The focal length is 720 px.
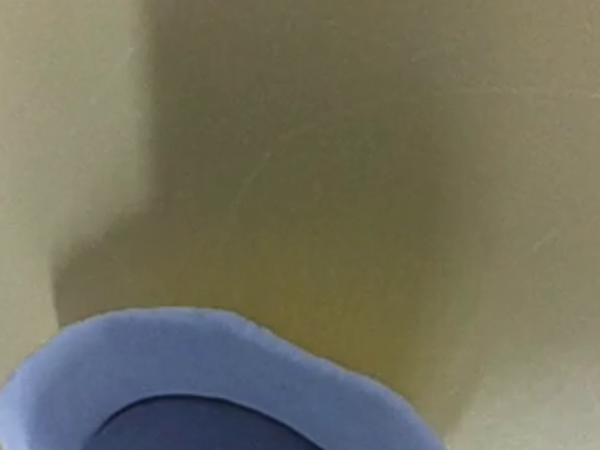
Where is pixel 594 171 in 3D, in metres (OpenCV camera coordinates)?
(0.041, -0.008, 0.094)

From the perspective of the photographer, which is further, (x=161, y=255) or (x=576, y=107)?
(x=161, y=255)

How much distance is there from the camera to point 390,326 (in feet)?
0.370

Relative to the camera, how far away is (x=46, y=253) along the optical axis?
13.0 cm

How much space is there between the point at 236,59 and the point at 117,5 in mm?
22

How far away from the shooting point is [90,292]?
130 millimetres

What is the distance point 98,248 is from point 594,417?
0.090 metres

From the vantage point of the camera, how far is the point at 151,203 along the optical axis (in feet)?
0.390

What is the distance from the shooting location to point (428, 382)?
4.49 inches

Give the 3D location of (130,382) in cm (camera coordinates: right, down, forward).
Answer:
(-2.5, 2.3, 10.3)

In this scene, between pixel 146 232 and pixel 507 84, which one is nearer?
pixel 507 84

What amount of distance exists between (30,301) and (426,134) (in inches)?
3.34

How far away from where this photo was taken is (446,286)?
0.352 ft

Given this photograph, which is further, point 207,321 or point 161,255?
point 161,255

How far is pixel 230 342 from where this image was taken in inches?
3.79

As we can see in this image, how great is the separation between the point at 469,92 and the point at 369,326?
41 millimetres

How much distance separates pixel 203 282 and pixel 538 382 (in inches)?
2.28

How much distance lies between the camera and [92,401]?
0.105m

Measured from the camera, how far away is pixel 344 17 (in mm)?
98

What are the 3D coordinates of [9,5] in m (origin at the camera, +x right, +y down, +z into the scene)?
(-0.050, -0.038, 0.114)

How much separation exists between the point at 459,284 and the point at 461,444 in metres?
0.031
